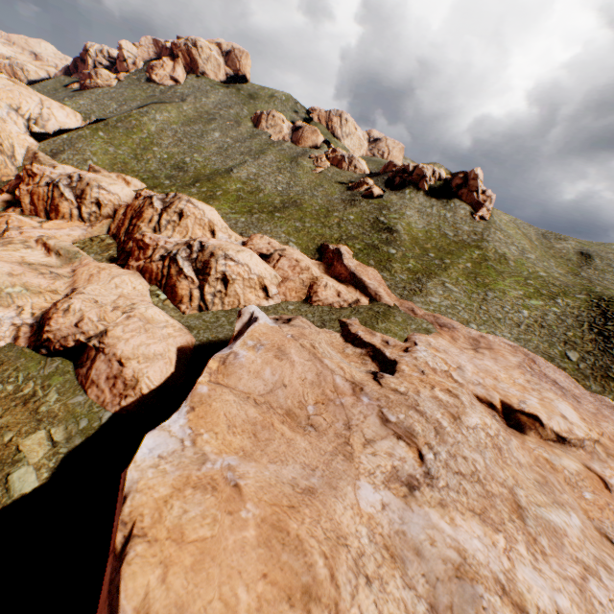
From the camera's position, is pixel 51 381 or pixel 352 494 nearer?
pixel 352 494

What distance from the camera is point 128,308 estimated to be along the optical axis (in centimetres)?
2944

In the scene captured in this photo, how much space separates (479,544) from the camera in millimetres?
13039

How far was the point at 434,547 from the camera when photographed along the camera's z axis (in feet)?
41.1

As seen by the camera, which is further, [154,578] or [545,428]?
[545,428]

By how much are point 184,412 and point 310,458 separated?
22.7 feet

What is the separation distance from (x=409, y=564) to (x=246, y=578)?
257 inches

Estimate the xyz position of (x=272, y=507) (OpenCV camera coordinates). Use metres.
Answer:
(-1.32, 7.81, 11.93)

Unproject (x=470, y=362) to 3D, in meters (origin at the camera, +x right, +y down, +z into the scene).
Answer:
(15.44, 5.21, 28.98)

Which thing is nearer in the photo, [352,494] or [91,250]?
[352,494]

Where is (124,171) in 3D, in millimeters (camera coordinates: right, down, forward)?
(-40481, -30069, 68000)

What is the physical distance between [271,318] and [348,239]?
3050 centimetres

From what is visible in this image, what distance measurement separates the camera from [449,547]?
12594 mm

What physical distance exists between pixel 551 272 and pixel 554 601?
55731 mm

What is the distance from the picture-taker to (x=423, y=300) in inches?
1550

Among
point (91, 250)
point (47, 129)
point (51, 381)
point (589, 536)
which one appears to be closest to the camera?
point (589, 536)

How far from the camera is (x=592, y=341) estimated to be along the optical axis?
35.1 meters

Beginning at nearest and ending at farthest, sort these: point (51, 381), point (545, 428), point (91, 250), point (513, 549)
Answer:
point (513, 549) → point (545, 428) → point (51, 381) → point (91, 250)

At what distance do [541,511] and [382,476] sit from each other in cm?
879

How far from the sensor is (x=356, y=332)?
30.7 m

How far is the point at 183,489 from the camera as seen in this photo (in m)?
12.2

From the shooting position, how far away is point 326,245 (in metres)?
49.9

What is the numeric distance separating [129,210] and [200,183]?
22.9 meters
